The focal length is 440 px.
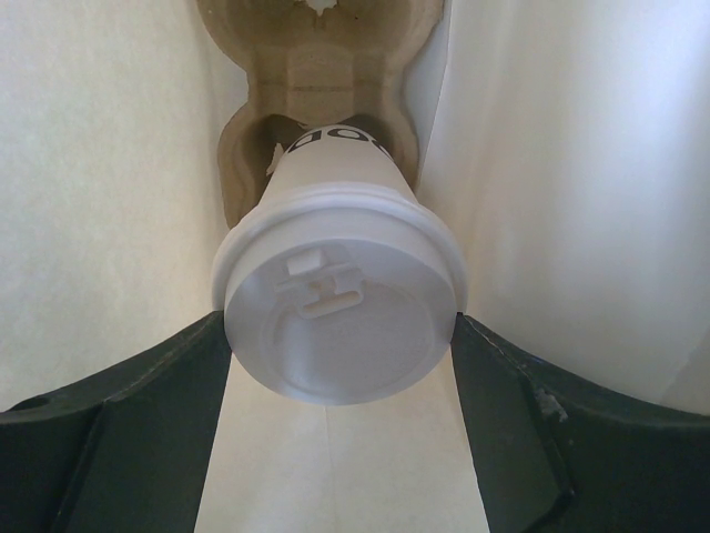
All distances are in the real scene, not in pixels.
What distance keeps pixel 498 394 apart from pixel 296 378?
2.72 inches

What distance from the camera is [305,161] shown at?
16.1 cm

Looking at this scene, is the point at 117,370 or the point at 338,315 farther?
the point at 338,315

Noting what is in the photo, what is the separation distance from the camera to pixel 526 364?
9.8cm

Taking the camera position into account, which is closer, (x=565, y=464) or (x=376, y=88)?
(x=565, y=464)

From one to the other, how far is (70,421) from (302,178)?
10.1 cm

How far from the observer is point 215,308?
0.465ft

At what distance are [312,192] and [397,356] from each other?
0.201ft

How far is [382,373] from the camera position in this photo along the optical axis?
15.0 cm

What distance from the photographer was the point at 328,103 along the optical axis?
0.666 feet

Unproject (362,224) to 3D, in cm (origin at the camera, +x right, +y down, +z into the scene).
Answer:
(0.4, -1.3, 12.1)

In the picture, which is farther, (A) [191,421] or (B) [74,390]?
(A) [191,421]

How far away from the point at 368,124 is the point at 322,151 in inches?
2.05

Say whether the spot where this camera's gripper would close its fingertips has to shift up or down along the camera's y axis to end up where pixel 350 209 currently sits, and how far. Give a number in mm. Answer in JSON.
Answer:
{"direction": "up", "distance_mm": 36}

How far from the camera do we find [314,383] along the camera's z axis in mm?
150

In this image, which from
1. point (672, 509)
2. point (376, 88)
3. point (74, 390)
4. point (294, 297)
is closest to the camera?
point (672, 509)

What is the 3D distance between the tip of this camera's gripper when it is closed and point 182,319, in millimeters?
151

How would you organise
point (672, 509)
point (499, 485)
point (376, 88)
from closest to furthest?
point (672, 509)
point (499, 485)
point (376, 88)

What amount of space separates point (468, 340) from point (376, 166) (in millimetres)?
71

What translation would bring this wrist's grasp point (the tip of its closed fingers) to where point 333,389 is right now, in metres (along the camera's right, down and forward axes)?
(-0.003, 0.024, 0.003)

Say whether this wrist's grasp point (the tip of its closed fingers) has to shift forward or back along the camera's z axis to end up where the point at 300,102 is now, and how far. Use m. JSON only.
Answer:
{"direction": "forward", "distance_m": 0.052}

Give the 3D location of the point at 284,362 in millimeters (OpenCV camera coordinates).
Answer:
(-20, 30, 142)

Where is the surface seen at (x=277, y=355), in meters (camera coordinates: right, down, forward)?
(-0.022, 0.027, 0.139)

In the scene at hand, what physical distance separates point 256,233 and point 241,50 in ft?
0.344

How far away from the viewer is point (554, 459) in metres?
0.076

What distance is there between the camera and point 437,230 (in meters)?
0.133

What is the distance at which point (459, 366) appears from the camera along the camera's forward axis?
0.449ft
